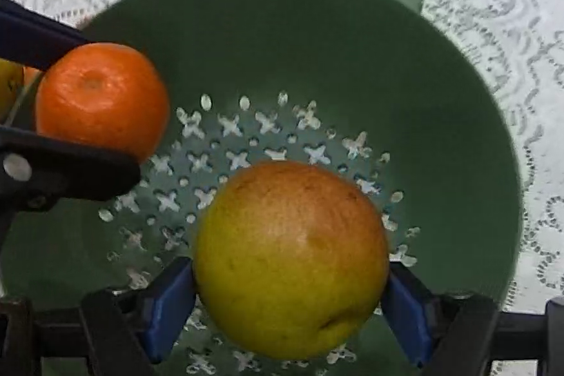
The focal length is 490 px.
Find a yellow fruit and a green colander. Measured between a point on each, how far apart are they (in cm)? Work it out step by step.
Yellow fruit: at (291, 258), depth ≈ 11.3 cm
Green colander: at (273, 60), depth ≈ 24.5 cm
Difference across the image ≈ 7.3 cm
Depth difference = 24.5 − 11.3 = 13.2 cm
Distance = √(difference across the image² + depth difference²) = √(7.3² + 13.2²) = 15.1 cm
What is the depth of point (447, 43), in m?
0.191
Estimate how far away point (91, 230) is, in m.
0.212
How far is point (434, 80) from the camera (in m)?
0.202
